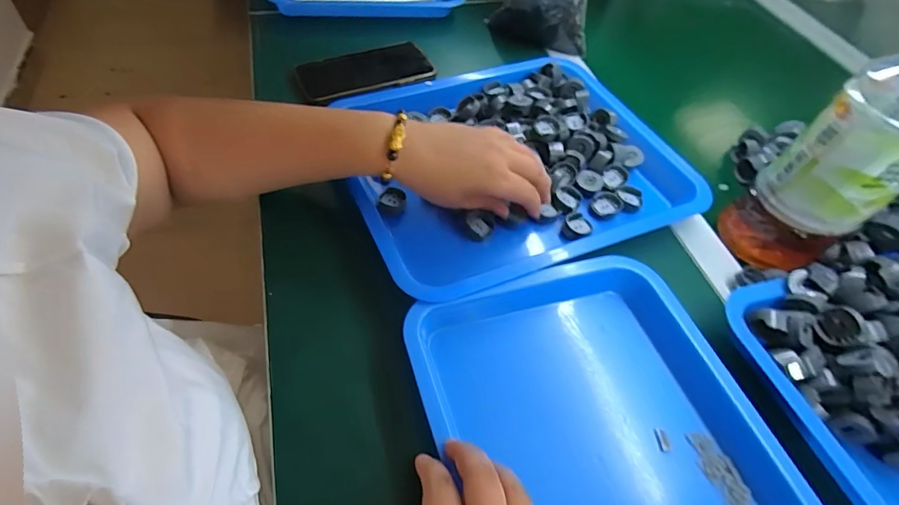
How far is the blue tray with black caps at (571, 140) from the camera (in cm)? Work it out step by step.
Endpoints: (371, 238), (666, 142)
True size ~ 31.8 cm
Apparent size = sqrt((666 - 371)**2 + (238 - 142)**2) = 310 px
Focal length ~ 460 px
Distance from the camera = focal length * true size / apparent size = 460 * 31.8 / 310 = 47.2 cm
